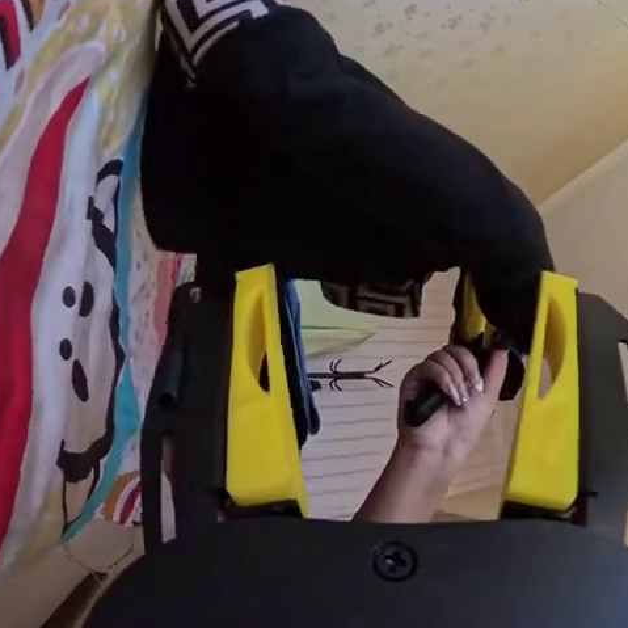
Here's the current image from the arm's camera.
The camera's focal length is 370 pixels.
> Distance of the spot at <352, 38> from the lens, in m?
approximately 1.346m
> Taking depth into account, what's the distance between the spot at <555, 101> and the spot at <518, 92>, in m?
approximately 0.237m
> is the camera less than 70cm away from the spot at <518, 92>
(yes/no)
no
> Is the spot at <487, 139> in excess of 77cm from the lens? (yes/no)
yes
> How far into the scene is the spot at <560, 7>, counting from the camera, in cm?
approximately 96.3cm
